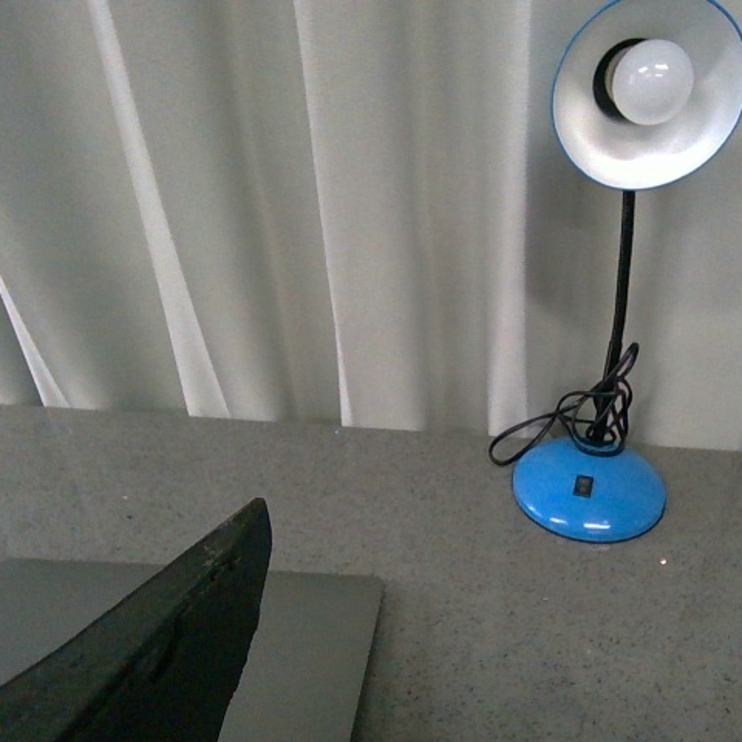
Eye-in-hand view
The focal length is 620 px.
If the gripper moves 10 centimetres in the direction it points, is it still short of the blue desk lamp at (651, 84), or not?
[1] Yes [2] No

[1] Yes

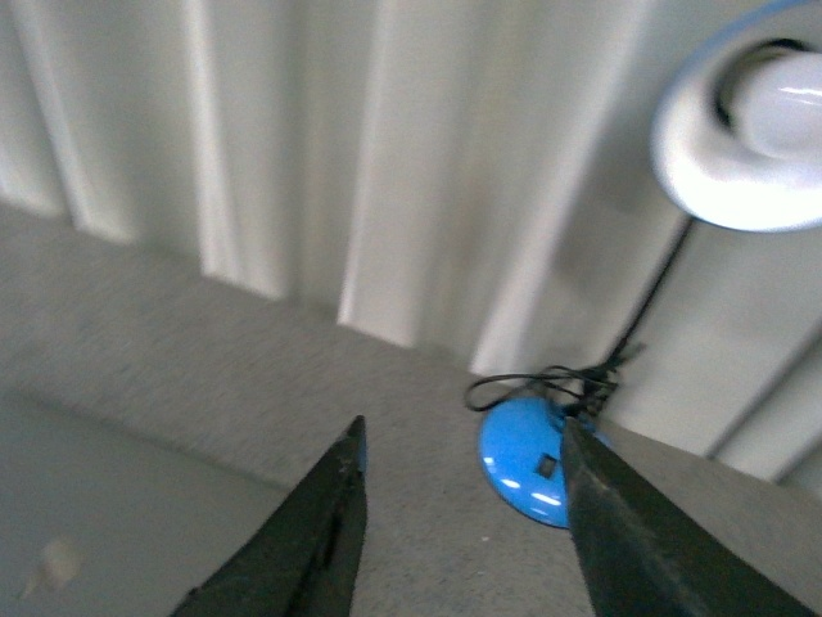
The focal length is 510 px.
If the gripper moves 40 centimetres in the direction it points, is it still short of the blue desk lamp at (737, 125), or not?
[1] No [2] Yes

[1] No

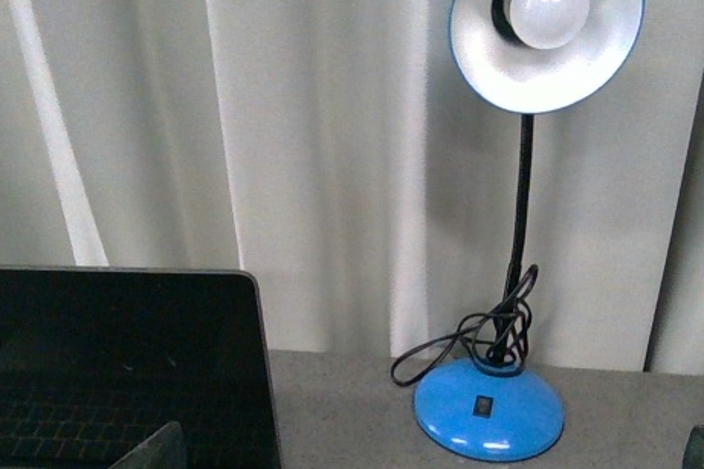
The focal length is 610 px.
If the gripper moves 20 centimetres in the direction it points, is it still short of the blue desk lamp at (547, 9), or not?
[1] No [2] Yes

[2] Yes

